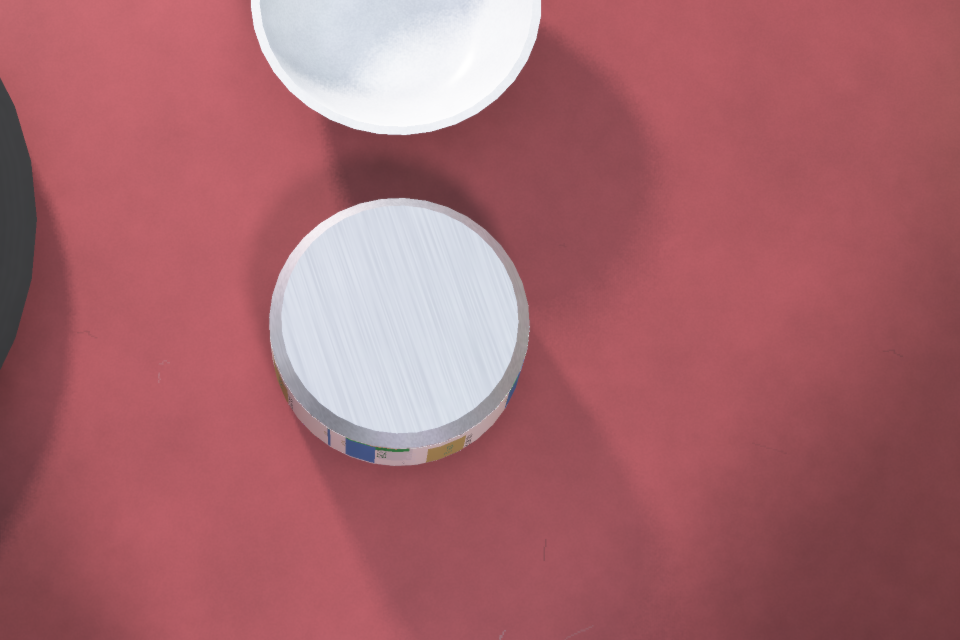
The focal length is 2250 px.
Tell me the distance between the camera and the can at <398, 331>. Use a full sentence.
In camera coordinates, the can at <398, 331> has a depth of 73.0 centimetres.
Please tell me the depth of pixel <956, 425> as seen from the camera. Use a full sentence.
From the look of it, pixel <956, 425> is 76.8 centimetres from the camera.
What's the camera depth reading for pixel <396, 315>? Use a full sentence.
From the viewpoint of this photo, pixel <396, 315> is 73.1 centimetres away.
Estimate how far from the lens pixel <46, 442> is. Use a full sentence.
Relative to the camera, pixel <46, 442> sits at a depth of 74.9 centimetres.
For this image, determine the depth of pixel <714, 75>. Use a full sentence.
The image puts pixel <714, 75> at a depth of 79.9 centimetres.
